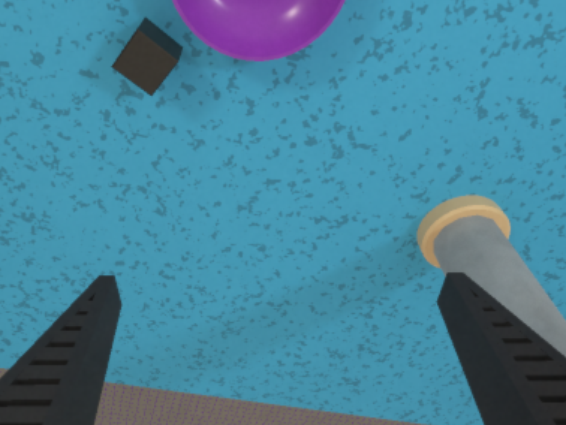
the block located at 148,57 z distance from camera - 33.8 cm
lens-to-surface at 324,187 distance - 46.9 cm
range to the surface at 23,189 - 44.0 cm
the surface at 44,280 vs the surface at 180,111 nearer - the surface at 180,111
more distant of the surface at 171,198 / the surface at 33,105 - the surface at 171,198
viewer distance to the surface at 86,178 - 43.9 cm
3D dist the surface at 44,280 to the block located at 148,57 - 32.1 cm
